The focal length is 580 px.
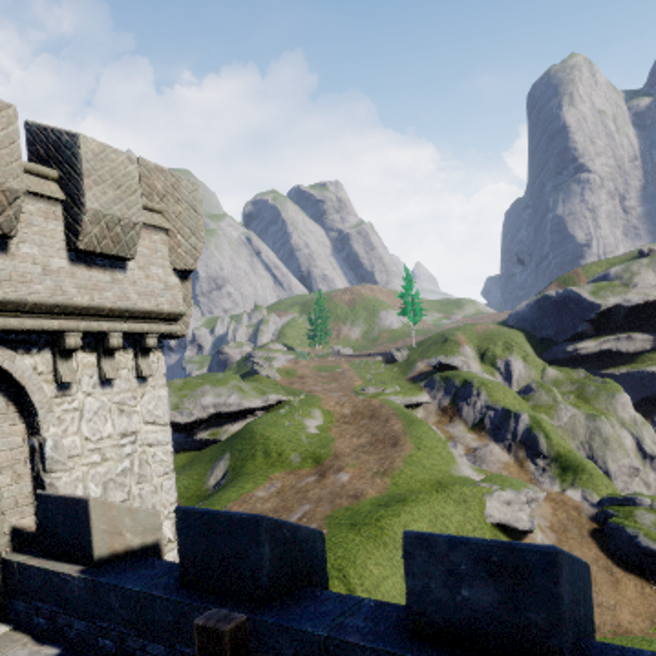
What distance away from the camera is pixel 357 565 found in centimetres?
3064

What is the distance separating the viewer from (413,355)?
74762 millimetres

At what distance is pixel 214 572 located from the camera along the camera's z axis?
253 inches

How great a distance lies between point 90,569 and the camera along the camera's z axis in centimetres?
759

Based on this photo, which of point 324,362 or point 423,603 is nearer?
point 423,603

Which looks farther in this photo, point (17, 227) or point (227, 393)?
point (227, 393)

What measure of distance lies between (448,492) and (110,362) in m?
28.8

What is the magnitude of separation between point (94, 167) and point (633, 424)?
201 ft

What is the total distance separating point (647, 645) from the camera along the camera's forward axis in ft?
77.7

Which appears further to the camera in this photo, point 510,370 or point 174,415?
point 510,370

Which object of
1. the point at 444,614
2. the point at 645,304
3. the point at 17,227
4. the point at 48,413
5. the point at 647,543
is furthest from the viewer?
the point at 645,304

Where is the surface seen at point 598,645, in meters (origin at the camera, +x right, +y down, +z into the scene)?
(2.28, 2.70, 4.82)

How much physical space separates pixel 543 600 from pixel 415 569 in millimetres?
1089

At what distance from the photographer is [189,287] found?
486 inches

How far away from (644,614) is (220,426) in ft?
128

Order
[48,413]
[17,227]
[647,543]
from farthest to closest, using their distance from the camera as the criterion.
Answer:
[647,543], [48,413], [17,227]

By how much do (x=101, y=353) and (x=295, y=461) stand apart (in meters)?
36.9

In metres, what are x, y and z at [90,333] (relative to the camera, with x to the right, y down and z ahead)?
(-4.19, 0.13, 10.11)

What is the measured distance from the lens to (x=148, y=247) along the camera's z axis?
37.5ft

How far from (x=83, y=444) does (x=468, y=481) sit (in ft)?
117

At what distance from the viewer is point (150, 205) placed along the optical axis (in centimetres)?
1167

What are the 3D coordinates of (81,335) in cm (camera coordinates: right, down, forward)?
(-417, 16, 969)

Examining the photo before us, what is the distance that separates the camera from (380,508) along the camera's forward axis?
34.3m
